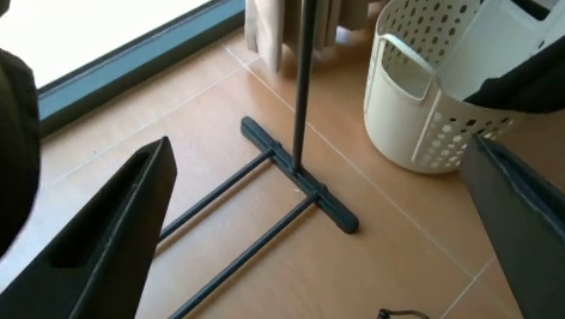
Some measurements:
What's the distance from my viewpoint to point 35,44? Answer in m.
0.975 m
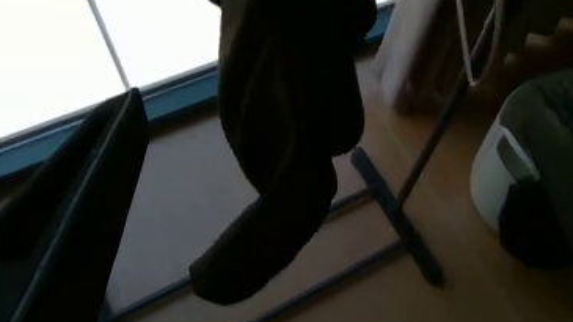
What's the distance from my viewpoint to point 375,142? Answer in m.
1.445 m
